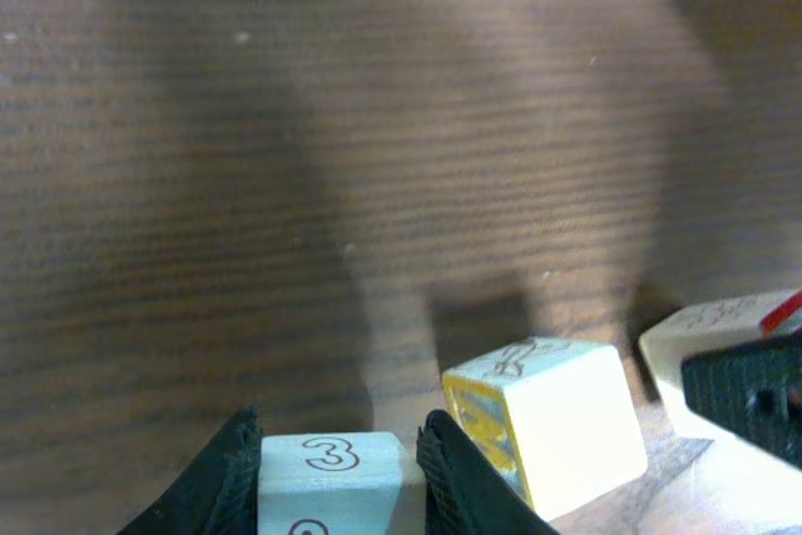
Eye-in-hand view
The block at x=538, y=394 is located 44 mm from the end effector's fingertips.
